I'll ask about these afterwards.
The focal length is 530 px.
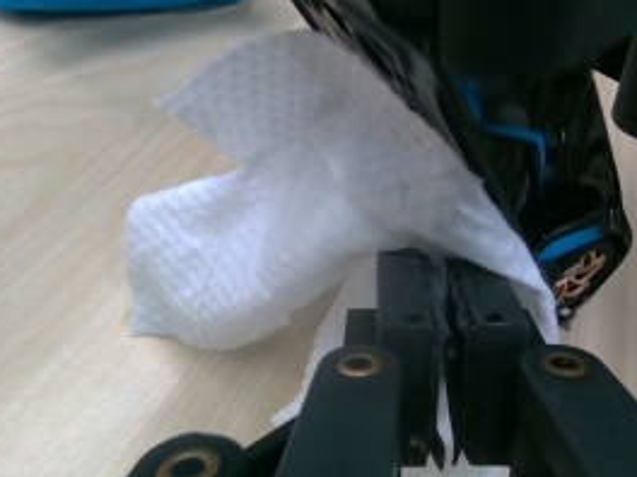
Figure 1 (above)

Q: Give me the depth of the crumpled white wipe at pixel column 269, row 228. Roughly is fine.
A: approximately 5 in
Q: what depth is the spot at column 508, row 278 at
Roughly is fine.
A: approximately 3 in
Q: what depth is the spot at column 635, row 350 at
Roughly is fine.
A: approximately 7 in
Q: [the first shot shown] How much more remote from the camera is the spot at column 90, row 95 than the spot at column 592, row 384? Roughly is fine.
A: approximately 5 in
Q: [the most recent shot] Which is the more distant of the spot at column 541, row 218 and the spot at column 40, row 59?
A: the spot at column 40, row 59
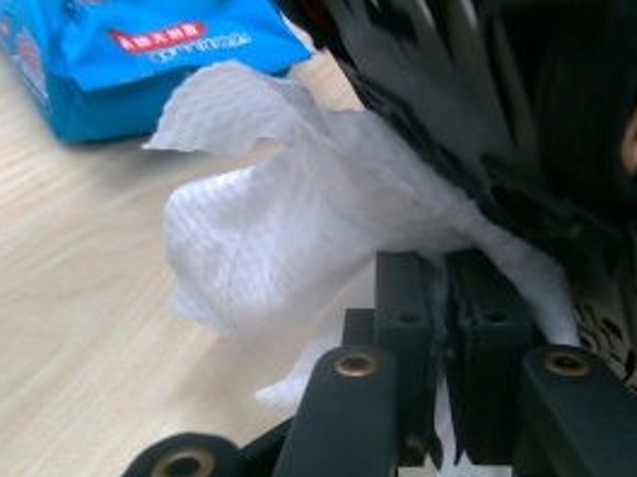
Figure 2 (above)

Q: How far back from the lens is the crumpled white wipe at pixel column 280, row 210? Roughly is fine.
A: approximately 5 in
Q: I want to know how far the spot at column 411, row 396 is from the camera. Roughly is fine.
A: approximately 3 in
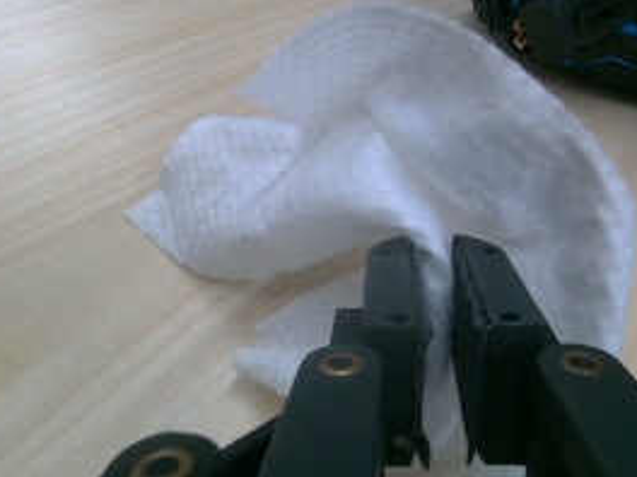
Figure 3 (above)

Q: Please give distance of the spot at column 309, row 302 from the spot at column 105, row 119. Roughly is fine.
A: approximately 4 in
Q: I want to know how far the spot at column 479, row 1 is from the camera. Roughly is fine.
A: approximately 9 in
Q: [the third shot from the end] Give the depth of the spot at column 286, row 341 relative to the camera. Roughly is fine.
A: approximately 6 in
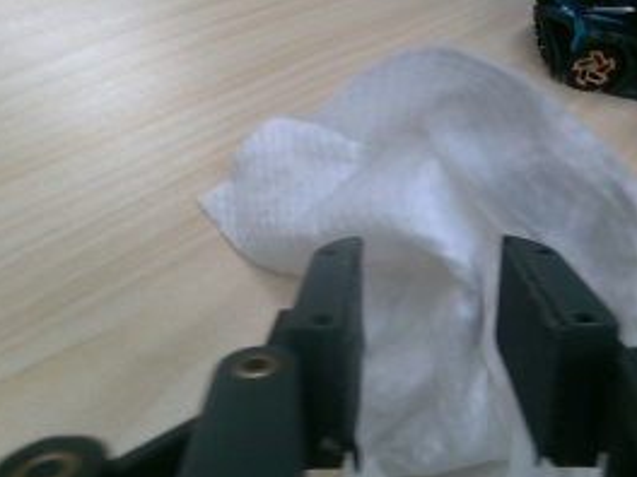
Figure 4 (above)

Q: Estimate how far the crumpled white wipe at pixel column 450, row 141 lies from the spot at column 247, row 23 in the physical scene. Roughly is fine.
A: approximately 6 in
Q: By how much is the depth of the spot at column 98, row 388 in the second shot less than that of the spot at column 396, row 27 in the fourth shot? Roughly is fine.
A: 3 in
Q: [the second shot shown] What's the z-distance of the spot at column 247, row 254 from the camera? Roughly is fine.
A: approximately 5 in
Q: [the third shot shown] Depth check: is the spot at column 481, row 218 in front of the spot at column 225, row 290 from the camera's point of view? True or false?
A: true
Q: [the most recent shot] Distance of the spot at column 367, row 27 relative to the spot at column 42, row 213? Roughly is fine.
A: approximately 6 in
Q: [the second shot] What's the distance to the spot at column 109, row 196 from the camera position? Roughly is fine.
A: approximately 9 in
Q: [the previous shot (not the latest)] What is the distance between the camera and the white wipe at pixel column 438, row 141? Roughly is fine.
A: approximately 4 in
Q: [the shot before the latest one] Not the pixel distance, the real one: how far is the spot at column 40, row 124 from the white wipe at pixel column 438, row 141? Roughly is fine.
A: approximately 5 in
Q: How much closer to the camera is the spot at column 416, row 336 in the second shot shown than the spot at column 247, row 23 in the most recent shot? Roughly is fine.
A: 6 in
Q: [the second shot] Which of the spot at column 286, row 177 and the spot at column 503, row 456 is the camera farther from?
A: the spot at column 286, row 177
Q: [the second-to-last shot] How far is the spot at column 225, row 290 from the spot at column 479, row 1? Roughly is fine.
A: approximately 7 in
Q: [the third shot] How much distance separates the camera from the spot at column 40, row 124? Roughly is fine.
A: approximately 7 in
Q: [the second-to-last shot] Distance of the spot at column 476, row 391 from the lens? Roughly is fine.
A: approximately 3 in
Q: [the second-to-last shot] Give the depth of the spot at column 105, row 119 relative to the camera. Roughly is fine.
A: approximately 7 in
